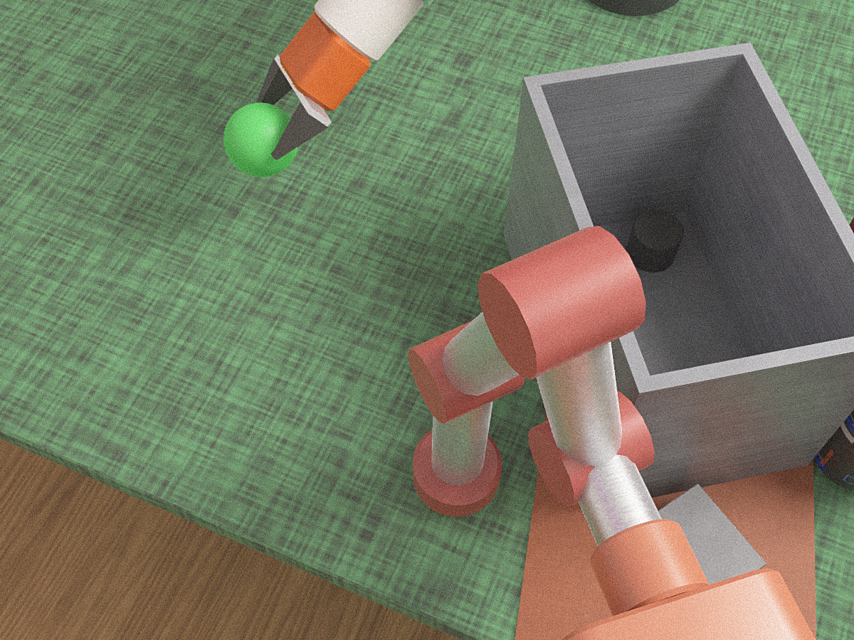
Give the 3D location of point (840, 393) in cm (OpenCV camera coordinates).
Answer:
(31.3, 5.6, 76.6)

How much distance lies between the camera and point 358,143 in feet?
3.58

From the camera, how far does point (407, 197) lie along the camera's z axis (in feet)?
3.45

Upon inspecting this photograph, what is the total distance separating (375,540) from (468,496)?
9.0 centimetres

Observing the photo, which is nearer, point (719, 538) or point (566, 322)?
point (566, 322)

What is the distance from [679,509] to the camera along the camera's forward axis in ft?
2.73

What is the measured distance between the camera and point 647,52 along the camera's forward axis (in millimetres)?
1166

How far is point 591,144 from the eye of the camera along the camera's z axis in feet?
3.00

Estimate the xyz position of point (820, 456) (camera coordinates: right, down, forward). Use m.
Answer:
(0.343, 0.119, 0.881)

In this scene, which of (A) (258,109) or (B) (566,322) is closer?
(B) (566,322)

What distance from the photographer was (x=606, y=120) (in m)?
0.89

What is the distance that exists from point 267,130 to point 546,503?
40.6 centimetres

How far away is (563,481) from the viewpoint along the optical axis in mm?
664

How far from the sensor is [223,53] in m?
1.16

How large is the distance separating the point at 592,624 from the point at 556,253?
0.762 ft

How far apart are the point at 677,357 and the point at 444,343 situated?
33.4 cm

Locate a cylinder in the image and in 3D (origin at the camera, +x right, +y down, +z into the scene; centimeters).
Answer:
(655, 240), at (21.8, -7.6, 97.0)
